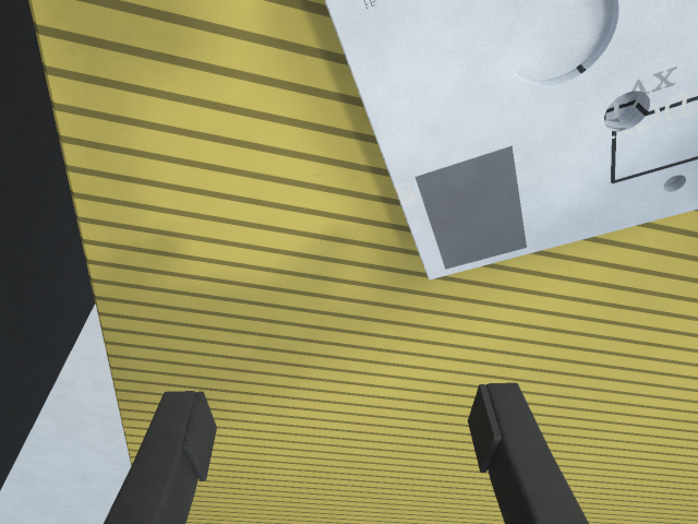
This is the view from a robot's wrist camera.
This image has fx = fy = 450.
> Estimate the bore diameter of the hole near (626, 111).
1.5 cm.
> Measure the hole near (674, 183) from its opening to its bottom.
0.5 cm.
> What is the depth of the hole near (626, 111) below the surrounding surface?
1.0 cm.
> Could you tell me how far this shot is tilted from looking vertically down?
44 deg.
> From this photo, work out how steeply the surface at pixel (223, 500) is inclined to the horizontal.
0 deg.
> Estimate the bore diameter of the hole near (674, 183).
0.8 cm.
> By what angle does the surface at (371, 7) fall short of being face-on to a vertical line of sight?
0 deg.
